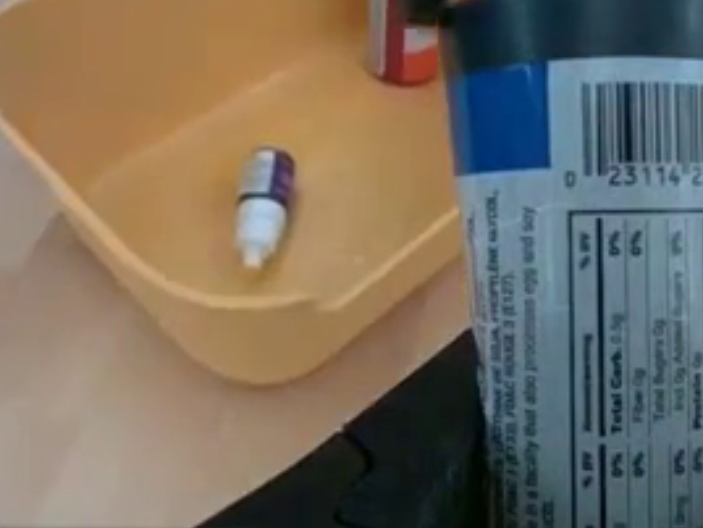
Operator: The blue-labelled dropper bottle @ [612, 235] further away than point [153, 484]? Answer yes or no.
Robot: no
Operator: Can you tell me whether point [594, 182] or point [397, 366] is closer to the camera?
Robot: point [594, 182]
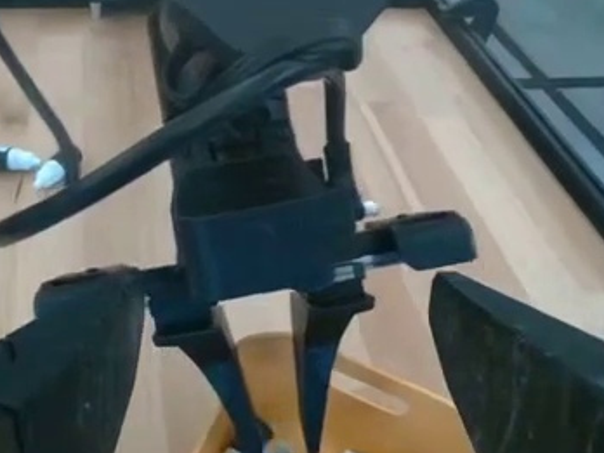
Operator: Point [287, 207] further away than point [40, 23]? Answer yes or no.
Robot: no
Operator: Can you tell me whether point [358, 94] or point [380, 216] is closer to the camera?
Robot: point [380, 216]
